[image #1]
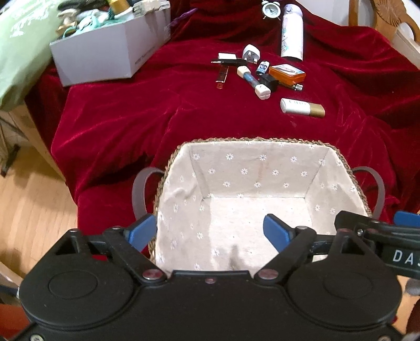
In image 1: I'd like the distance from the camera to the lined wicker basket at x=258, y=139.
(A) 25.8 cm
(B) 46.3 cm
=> (A) 25.8 cm
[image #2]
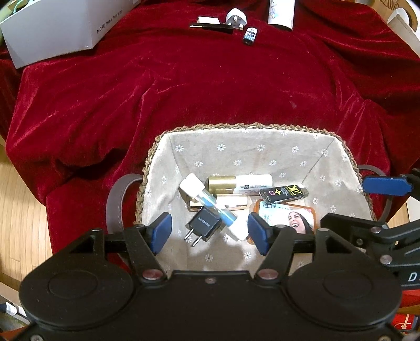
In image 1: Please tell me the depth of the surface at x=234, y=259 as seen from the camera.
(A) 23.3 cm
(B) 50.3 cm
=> (A) 23.3 cm
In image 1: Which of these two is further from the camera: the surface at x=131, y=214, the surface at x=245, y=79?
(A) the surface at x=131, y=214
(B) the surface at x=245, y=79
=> (B) the surface at x=245, y=79
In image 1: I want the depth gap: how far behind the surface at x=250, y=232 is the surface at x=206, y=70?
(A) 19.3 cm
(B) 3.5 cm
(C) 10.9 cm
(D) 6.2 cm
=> (C) 10.9 cm
